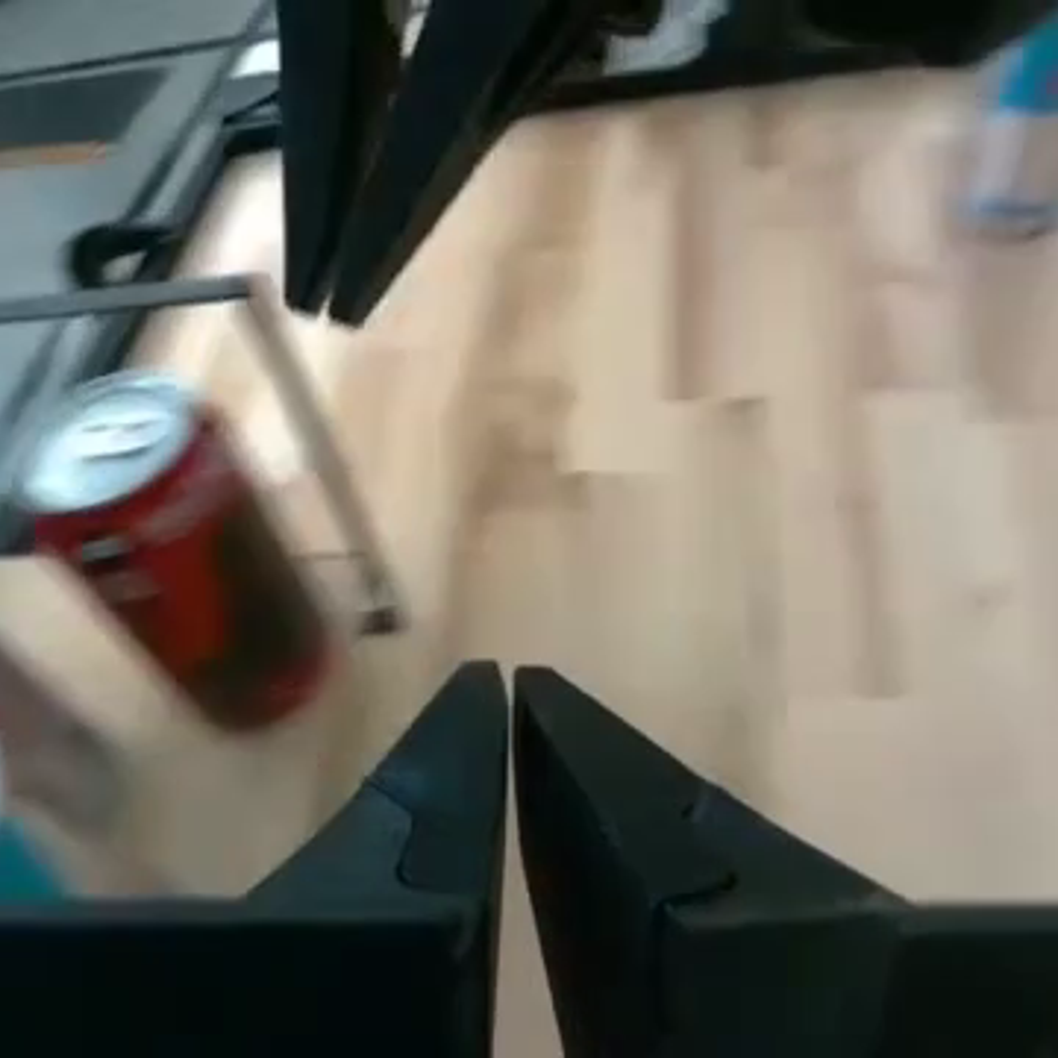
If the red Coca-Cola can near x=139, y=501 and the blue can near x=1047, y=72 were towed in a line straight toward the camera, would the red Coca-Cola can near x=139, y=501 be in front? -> Yes.
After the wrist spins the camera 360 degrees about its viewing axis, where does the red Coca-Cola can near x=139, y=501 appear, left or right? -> Left.
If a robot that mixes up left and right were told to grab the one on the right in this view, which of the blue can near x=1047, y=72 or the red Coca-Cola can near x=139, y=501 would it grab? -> The red Coca-Cola can.
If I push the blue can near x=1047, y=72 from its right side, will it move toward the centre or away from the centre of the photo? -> Toward the centre.
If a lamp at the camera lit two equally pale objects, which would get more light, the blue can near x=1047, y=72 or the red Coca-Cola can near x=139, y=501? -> The red Coca-Cola can.
